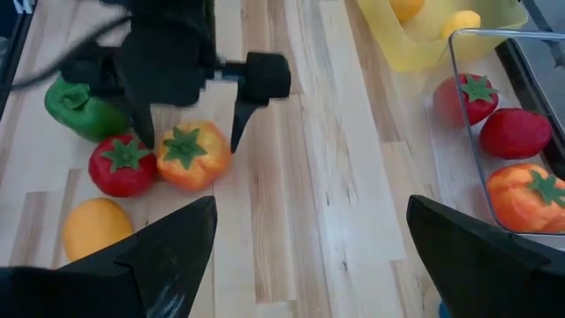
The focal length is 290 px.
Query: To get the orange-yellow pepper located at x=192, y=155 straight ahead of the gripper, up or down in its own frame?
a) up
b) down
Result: b
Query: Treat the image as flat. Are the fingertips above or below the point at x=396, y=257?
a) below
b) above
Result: b
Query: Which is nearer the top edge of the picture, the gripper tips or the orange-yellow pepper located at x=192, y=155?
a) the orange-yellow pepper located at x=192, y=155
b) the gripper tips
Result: a
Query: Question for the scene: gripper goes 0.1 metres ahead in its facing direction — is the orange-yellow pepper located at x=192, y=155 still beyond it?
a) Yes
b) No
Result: a
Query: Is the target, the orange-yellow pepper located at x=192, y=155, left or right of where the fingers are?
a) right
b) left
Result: b
